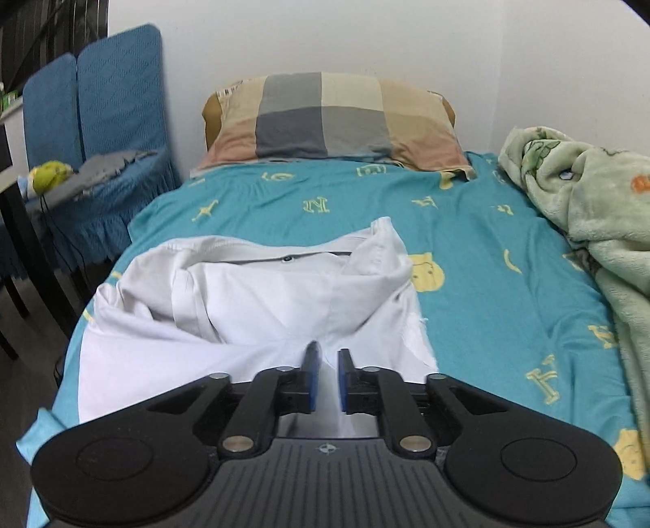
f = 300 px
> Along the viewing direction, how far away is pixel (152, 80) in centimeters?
77.0 centimetres
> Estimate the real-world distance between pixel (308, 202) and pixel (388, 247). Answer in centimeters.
22.8 centimetres
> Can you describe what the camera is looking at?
A black gripper points toward a bed with teal bedding, where a white piece of clothing is spread out. A pillow lies at the head of the bed and a fluffy pale green blanket is bunched up on the right. On the left are chairs with blue covers, with some cloth lying on a seat.
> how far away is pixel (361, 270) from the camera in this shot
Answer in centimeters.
27.0 centimetres
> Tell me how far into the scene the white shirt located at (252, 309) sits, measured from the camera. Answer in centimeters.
23.0 centimetres
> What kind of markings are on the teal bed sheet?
Yellow letters and cartoon-like shapes.
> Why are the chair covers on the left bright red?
They aren't red; they're blue.
